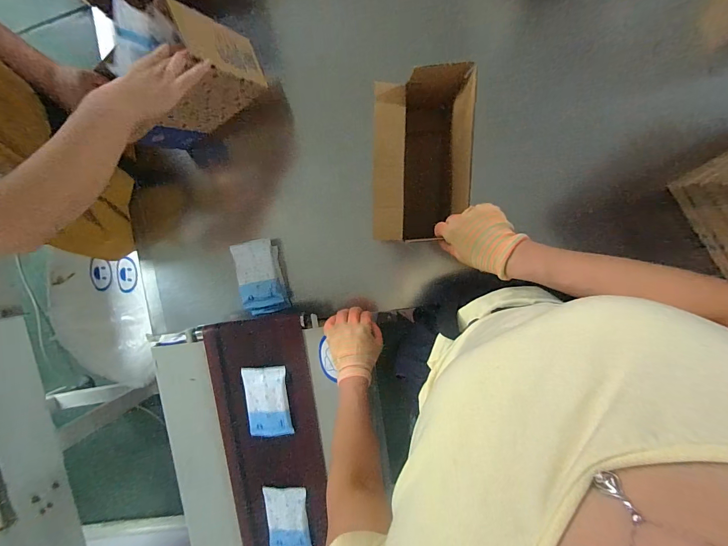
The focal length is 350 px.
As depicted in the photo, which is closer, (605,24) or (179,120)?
(179,120)

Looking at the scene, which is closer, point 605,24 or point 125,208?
point 125,208

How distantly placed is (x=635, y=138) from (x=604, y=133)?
87 mm

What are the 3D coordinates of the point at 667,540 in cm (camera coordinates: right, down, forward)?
(12.2, 10.9, 14.4)

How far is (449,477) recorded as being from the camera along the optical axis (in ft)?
0.703

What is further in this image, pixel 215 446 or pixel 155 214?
pixel 155 214

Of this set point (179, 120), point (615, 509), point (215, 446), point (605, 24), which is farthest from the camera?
point (605, 24)

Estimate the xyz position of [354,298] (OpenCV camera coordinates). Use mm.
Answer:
(-25, 62, 821)

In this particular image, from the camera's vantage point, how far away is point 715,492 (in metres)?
0.148

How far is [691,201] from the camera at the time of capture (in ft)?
2.028

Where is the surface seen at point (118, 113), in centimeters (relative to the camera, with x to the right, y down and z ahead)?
(-32.8, -21.1, 44.9)

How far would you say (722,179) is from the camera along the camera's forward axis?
54.5cm

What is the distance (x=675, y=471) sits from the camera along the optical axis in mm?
158

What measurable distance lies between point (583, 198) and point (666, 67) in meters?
0.342

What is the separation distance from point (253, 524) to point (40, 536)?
64.7 centimetres

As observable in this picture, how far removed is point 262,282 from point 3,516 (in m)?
0.806

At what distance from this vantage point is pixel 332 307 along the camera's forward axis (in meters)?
0.791

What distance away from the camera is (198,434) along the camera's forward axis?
68.8 centimetres

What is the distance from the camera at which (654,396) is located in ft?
0.618

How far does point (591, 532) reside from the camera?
0.507 ft

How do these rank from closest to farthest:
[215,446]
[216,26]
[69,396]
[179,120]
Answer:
[216,26] → [179,120] → [215,446] → [69,396]

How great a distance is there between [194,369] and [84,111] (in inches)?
18.26

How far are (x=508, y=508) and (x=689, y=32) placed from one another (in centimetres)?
103.1
